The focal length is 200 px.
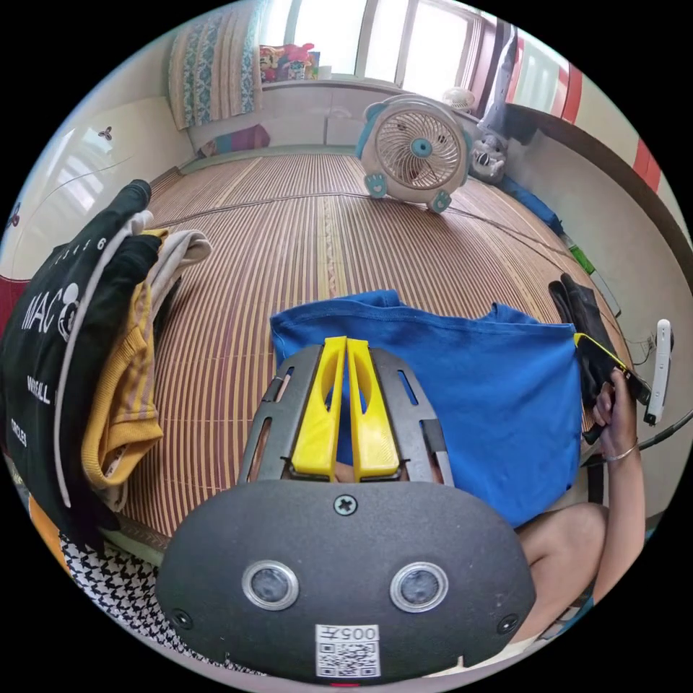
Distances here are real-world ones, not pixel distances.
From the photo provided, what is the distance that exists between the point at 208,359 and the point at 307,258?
22.9 cm

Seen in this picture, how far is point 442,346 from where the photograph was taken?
26.2 cm

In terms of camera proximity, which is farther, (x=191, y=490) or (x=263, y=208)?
(x=263, y=208)

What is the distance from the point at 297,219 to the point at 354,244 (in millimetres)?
158

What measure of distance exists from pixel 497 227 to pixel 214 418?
3.097 feet

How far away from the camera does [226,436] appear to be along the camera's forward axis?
19.9 cm

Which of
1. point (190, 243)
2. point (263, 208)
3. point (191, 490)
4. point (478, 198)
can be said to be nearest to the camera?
point (191, 490)

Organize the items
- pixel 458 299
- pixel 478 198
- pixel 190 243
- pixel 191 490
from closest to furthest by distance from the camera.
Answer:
pixel 191 490
pixel 190 243
pixel 458 299
pixel 478 198

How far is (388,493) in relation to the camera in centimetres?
4.9

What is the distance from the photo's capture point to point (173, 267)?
22.0 cm

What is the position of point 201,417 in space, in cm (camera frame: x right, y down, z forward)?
(-18.1, 8.2, 20.4)

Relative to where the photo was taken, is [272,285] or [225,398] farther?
[272,285]

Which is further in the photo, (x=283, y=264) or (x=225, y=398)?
(x=283, y=264)

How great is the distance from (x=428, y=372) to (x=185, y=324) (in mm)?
368

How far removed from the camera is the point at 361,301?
276 mm

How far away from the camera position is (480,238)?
466 mm

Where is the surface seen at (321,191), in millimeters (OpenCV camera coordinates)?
(-80, -470, 491)

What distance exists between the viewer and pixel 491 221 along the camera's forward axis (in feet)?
1.848

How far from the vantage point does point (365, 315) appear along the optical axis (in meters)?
0.269

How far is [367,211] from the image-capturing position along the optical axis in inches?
17.42

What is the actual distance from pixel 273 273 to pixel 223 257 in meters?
0.138

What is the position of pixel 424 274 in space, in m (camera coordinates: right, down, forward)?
(0.142, -0.141, 0.349)

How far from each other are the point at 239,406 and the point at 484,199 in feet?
4.160
